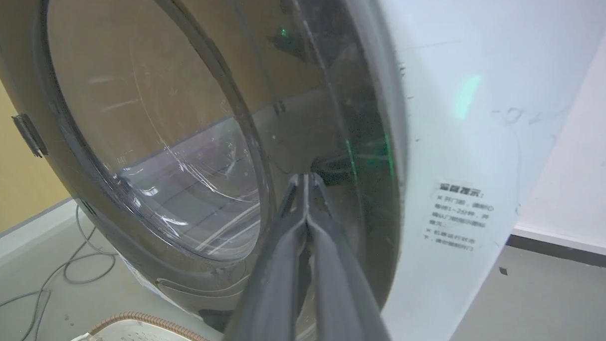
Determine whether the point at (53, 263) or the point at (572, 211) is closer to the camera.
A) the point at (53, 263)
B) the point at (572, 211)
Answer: B
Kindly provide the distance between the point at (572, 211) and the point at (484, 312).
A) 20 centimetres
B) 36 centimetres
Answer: B
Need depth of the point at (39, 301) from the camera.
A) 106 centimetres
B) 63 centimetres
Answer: B
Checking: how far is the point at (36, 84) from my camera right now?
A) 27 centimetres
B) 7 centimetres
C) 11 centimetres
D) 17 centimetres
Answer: A
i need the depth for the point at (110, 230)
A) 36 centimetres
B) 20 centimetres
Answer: A
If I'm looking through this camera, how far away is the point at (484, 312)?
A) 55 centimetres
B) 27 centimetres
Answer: A
